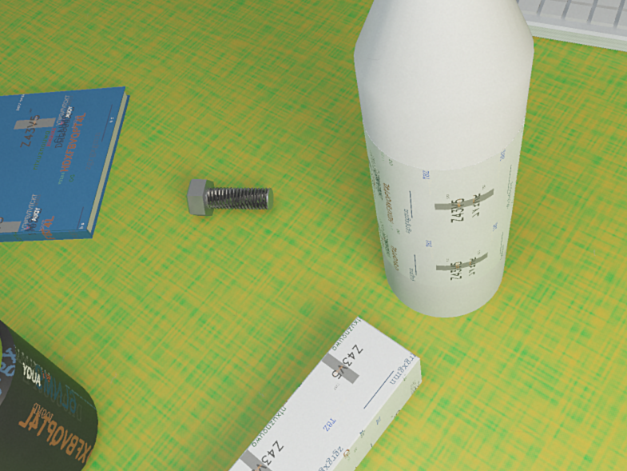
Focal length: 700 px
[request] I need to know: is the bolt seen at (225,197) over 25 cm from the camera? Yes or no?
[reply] yes
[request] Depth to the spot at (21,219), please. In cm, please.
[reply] The spot at (21,219) lies at roughly 51.7 cm from the camera.
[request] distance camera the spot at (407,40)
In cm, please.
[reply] The spot at (407,40) is at a depth of 26.7 cm.
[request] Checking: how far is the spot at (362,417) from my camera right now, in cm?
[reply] The distance between the lens and the spot at (362,417) is 36.9 cm.
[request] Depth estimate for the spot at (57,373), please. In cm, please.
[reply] The spot at (57,373) has a depth from the camera of 39.3 cm.
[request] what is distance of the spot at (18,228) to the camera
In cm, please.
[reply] The z-distance from the camera to the spot at (18,228) is 51.3 cm.
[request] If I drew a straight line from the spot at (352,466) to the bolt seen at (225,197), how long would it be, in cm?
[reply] distance from the spot at (352,466) to the bolt seen at (225,197) is roughly 20.4 cm
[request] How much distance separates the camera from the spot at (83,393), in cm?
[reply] Along the camera's viewing axis, the spot at (83,393) is 42.1 cm out.
